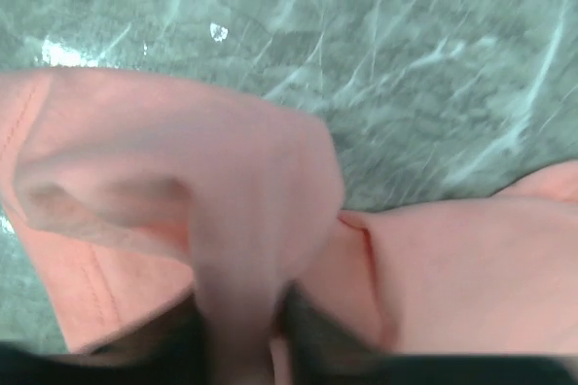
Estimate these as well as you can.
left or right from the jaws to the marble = Right.
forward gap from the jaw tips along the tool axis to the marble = 7.7 centimeters.
